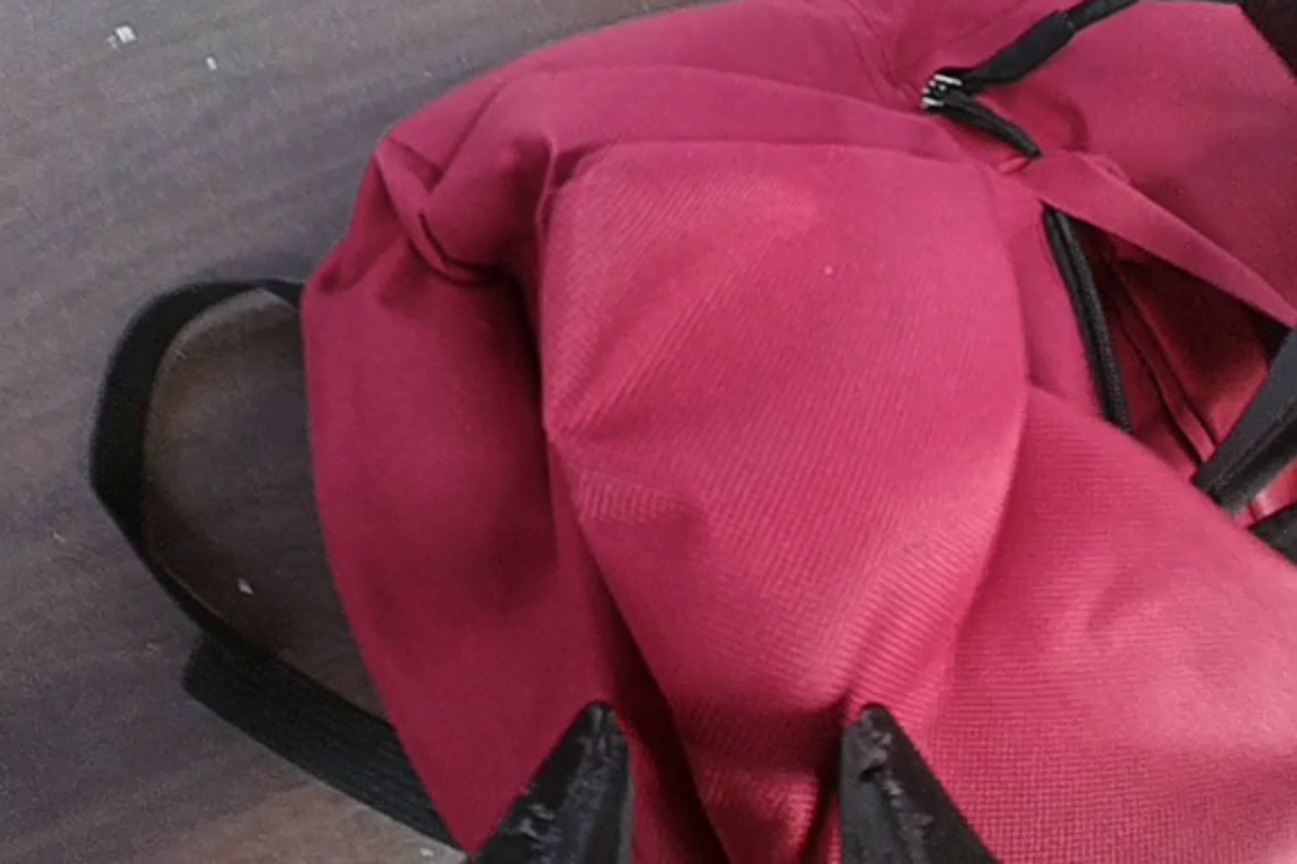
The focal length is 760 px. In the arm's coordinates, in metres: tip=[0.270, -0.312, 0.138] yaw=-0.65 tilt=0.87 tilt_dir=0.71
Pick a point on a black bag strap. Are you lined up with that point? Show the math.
Black bag strap: at (287, 711)
Spot straight below the gripper: (733, 739)
Gap right in the picture ≈ -0.101 m
Gap up in the picture ≈ -0.015 m (measured parallel to the ground, though from here the point appears above the landing spot)
Picture right, in the arm's axes = (cos(yaw), sin(yaw)) = (cos(-0.65), sin(-0.65)) = (0.796, -0.605)
Picture up, in the arm's axes = (-sin(yaw), cos(yaw)) = (0.605, 0.796)
Move = gap right × picture right + gap up × picture up = -0.101 × (0.796, -0.605) + (-0.015) × (0.605, 0.796) = (-0.089, 0.049) m
Goal = tip + move = (0.270, -0.312) + (-0.089, 0.049) = (0.181, -0.263) m
Distance to move = √((-0.089)² + 0.049²) = 0.102 m
Lined up (within 0.02 m)? 0.102 ≥ 0.02, so no
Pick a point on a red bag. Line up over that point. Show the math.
Red bag: at (722, 357)
Spot straight below the gripper: (733, 739)
Gap right in the picture ≈ -0.004 m
Gap up in the picture ≈ 0.052 m
Picture right, in the arm's axes = (cos(yaw), sin(yaw)) = (cos(-0.65), sin(-0.65)) = (0.796, -0.605)
Picture up, in the arm's axes = (-sin(yaw), cos(yaw)) = (0.605, 0.796)
Move = gap right × picture right + gap up × picture up = -0.004 × (0.796, -0.605) + 0.052 × (0.605, 0.796) = (0.028, 0.044) m
Goal = tip + move = (0.270, -0.312) + (0.028, 0.044) = (0.298, -0.268) m
Distance to move = √(0.028² + 0.044²) = 0.052 m
Lined up before moving (within 0.02 m)? 0.052 ≥ 0.02, so no
